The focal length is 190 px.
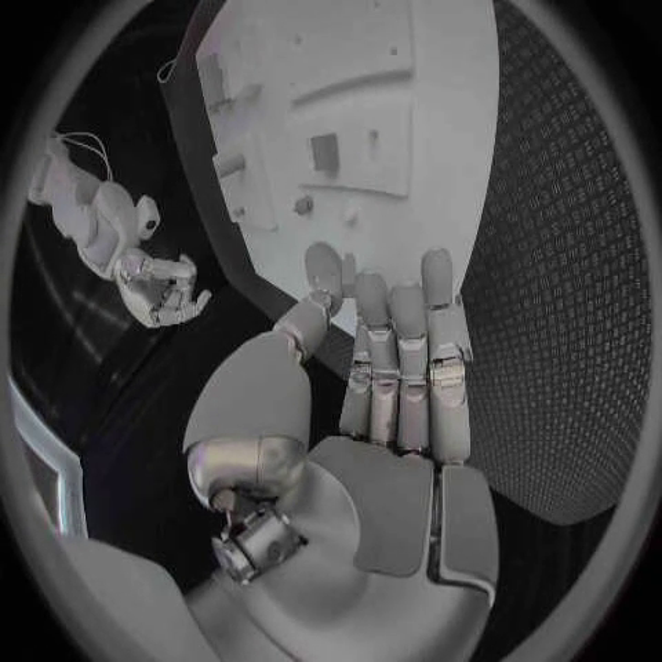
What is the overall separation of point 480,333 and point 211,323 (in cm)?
157.7

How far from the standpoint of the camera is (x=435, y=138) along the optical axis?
0.266 feet

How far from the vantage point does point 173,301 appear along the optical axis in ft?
0.714

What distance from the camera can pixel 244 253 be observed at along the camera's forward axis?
39.1 cm

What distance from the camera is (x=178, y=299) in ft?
0.731

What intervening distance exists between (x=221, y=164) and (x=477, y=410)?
376 millimetres

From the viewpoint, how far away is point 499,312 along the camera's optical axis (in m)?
0.109

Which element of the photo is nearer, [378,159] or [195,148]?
[378,159]

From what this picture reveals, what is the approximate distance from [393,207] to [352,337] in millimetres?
166

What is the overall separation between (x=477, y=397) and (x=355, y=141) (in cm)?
22.3

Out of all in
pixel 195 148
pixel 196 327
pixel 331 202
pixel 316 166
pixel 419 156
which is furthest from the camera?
pixel 196 327

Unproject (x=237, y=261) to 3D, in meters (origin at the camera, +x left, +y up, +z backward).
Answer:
(0.262, 0.149, -0.463)

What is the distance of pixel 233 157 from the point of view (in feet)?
0.581

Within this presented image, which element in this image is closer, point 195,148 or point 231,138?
point 231,138

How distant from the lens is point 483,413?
0.164m

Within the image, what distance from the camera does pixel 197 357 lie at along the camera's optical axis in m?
1.080

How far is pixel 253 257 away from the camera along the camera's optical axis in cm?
36.4

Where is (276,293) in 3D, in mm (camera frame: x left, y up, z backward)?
(121, 62, -385)

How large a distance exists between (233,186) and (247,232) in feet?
0.283

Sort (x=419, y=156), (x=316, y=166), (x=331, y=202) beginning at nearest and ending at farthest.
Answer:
(x=419, y=156), (x=316, y=166), (x=331, y=202)

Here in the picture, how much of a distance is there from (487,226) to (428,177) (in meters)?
0.047

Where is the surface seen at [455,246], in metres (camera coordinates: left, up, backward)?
(-0.086, 0.047, -0.110)
